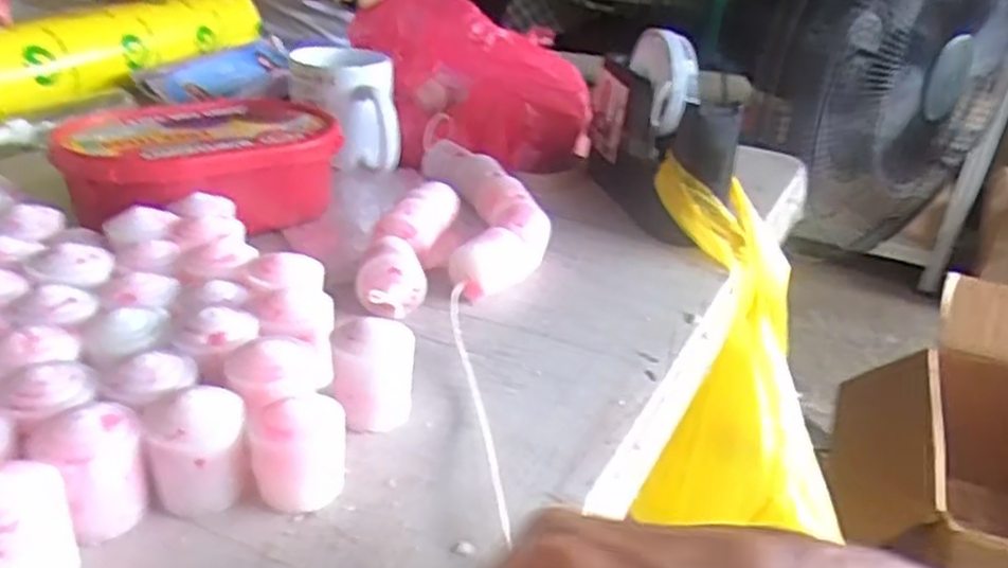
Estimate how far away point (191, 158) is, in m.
0.558
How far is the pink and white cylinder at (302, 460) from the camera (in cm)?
34.2
